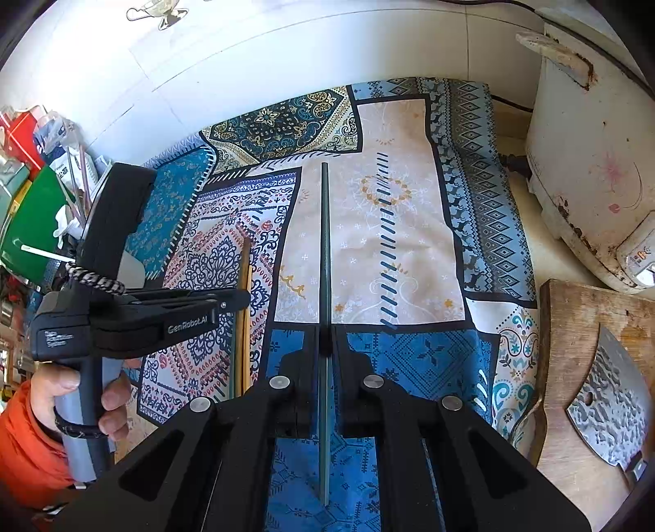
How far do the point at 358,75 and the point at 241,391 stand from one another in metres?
0.377

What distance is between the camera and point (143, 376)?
0.236 meters

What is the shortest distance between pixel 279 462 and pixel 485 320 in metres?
0.207

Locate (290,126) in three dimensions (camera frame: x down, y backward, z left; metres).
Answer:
(-0.207, -0.320, 0.043)

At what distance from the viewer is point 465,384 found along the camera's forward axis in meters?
0.148

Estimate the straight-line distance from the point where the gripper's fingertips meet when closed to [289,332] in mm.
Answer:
93

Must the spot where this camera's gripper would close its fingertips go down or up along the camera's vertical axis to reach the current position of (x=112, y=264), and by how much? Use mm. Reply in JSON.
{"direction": "up", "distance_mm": 39}

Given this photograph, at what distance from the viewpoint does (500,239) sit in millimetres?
197

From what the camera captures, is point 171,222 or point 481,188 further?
point 171,222

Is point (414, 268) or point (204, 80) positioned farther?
point (204, 80)

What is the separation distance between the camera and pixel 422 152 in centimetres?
26.8

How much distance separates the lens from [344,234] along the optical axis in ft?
0.794

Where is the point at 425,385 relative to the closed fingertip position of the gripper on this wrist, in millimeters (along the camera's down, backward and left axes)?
(51, -37, -79)

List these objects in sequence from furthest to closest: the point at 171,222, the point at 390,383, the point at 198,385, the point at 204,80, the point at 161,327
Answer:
1. the point at 171,222
2. the point at 204,80
3. the point at 198,385
4. the point at 161,327
5. the point at 390,383

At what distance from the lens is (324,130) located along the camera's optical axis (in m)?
0.317

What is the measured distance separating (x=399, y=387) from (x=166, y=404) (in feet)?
0.865

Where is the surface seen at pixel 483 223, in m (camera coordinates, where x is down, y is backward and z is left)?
(-0.046, -0.209, -0.161)

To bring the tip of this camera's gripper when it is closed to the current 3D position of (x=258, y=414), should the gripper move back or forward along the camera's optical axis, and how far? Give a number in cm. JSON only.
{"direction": "back", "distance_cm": 6.5}

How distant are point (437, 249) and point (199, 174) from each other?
1.269ft

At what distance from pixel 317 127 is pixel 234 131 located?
129mm

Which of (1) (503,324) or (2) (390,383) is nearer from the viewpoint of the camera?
(2) (390,383)

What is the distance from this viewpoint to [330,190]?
0.272 m

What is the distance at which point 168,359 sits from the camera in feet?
0.777

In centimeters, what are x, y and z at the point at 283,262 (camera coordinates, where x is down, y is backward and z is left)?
(-0.8, -24.6, 3.6)

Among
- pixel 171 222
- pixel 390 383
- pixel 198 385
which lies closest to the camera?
pixel 390 383

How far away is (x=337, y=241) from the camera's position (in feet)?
0.793

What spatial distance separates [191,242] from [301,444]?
0.896ft
